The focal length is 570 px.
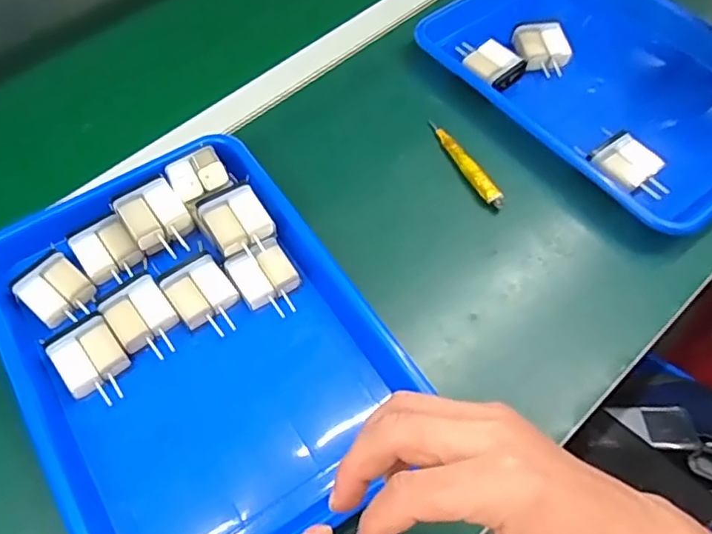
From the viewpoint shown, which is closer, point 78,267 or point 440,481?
point 440,481

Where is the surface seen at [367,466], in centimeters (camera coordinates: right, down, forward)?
(0.4, 9.3, 27.1)

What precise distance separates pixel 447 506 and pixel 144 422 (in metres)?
0.246

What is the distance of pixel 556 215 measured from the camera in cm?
53.5

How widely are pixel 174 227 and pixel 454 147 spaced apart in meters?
0.277

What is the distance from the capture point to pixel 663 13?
654 mm

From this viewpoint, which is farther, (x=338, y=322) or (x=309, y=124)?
(x=309, y=124)

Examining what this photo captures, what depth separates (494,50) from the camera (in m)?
0.603

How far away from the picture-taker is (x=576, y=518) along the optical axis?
0.801 feet

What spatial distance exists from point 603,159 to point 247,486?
16.60 inches

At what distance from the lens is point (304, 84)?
23.11 inches

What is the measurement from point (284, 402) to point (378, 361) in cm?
7.7

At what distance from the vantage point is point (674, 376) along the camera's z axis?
777mm

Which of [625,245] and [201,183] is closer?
[201,183]

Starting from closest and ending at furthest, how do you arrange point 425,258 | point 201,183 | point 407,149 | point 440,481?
point 440,481 → point 201,183 → point 425,258 → point 407,149

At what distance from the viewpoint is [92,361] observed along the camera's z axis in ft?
1.328

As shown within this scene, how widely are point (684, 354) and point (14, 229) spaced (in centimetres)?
121.2

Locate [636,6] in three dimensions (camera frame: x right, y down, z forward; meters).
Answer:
(0.305, -0.286, 0.666)

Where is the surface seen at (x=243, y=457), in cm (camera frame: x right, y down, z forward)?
(-8.2, 13.7, 40.7)

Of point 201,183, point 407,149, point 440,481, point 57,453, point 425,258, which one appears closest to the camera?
point 440,481

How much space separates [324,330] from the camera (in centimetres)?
44.7

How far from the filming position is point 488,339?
1.554 ft

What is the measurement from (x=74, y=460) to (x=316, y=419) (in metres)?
0.171
